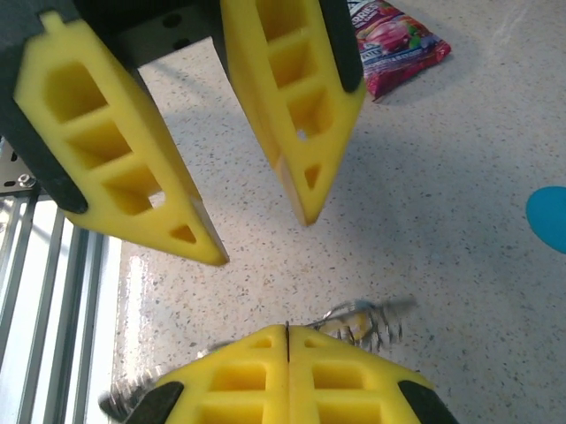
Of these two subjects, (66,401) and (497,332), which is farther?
(497,332)

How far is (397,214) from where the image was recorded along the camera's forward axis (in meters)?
0.33

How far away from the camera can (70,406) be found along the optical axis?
0.26m

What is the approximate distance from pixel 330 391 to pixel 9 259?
1.156ft

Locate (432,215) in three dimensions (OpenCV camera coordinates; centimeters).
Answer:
(14.2, 0.0, 33.1)

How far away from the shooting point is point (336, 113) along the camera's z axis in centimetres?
8.5

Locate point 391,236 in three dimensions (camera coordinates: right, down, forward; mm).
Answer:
(99, 19, 320)

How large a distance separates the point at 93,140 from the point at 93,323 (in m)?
0.26

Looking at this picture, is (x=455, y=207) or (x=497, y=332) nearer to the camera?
(x=497, y=332)

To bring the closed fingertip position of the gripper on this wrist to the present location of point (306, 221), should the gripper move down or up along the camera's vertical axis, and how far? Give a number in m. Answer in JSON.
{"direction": "up", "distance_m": 0.033}

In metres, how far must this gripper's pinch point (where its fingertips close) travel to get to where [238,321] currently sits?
0.20

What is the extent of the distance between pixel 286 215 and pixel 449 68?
0.951 feet

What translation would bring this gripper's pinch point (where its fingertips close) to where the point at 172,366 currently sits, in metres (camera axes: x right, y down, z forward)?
(-0.089, 0.083, 0.174)

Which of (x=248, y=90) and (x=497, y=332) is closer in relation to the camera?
(x=248, y=90)

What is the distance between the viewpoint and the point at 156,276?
0.987 ft

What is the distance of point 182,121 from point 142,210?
320mm

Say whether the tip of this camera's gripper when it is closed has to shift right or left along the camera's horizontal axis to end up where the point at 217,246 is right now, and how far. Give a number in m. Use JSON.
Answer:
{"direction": "left", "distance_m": 0.018}

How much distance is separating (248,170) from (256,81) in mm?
276

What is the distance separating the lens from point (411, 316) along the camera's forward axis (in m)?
0.29

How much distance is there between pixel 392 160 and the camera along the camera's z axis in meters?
0.36

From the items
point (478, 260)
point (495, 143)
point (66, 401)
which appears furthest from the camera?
point (495, 143)

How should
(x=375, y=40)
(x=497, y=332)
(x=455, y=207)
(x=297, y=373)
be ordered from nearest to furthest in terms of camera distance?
1. (x=297, y=373)
2. (x=497, y=332)
3. (x=455, y=207)
4. (x=375, y=40)

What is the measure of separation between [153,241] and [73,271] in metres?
0.27

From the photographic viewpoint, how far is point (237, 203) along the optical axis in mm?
335

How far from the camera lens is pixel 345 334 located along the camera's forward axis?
280 mm

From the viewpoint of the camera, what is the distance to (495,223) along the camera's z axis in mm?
327

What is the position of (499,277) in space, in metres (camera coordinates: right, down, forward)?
(0.189, 0.055, 0.302)
